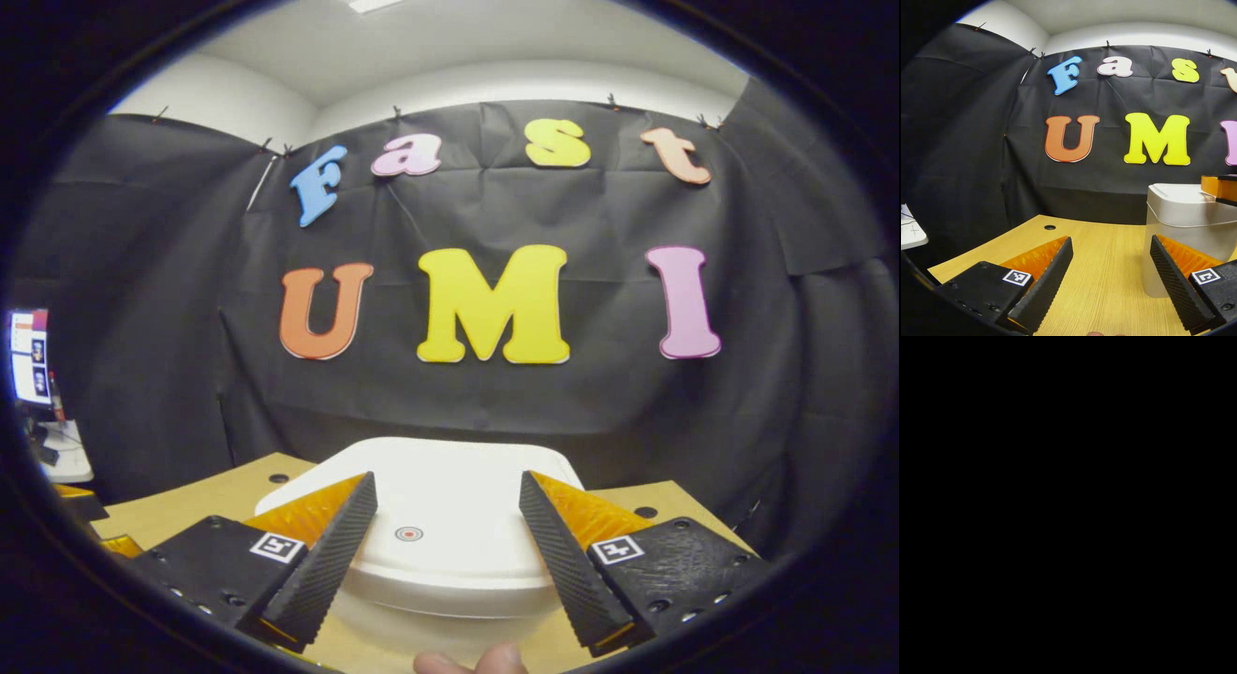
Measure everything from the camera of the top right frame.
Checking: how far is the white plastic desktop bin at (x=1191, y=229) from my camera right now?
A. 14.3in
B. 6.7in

B

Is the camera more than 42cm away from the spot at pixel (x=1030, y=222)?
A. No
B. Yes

B

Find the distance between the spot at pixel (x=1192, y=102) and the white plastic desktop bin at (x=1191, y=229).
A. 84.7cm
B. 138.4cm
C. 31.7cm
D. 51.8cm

A

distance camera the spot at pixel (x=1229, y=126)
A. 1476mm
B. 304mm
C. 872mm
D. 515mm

D

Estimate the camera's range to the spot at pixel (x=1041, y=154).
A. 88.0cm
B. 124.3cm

A

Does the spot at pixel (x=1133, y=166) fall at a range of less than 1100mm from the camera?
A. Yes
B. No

A

